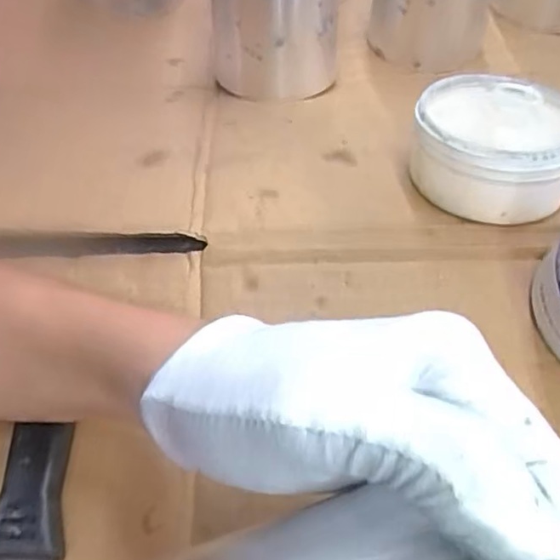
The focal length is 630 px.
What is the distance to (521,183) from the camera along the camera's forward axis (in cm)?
29.6

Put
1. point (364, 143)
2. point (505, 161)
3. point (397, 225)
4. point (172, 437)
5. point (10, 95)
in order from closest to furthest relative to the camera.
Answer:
point (172, 437) < point (505, 161) < point (397, 225) < point (364, 143) < point (10, 95)

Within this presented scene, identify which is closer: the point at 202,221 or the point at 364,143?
the point at 202,221

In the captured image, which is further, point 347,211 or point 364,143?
point 364,143

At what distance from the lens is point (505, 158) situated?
11.30 inches

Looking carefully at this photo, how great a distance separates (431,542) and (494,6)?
19.00 inches

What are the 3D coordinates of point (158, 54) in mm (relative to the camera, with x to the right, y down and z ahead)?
(-98, -184, 498)

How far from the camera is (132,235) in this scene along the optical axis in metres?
0.31

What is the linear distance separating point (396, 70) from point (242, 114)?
0.13 metres

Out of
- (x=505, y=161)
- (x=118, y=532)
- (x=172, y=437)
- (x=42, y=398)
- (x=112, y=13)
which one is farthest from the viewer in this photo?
(x=112, y=13)

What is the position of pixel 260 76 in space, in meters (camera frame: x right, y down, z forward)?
(-0.014, -0.145, 0.438)

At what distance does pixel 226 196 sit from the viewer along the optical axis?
1.091 feet

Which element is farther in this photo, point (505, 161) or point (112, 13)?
point (112, 13)

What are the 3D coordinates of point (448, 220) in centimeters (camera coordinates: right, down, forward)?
(8.6, -3.1, 32.0)

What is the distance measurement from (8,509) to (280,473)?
13.8 centimetres

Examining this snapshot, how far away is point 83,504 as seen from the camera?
25.4 cm

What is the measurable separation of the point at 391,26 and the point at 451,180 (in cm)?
23.6

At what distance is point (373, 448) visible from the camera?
13.3cm

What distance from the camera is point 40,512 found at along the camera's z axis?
9.42 inches

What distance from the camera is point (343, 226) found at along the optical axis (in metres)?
0.32

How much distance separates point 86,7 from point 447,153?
0.38 metres

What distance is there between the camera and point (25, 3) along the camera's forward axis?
0.54 metres

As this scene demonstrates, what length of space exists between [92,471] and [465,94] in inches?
10.34
